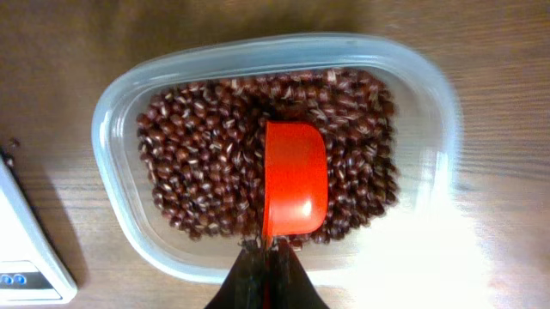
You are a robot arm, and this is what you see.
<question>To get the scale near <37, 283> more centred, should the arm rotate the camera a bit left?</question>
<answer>yes</answer>
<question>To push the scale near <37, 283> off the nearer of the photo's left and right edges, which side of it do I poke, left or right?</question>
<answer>right</answer>
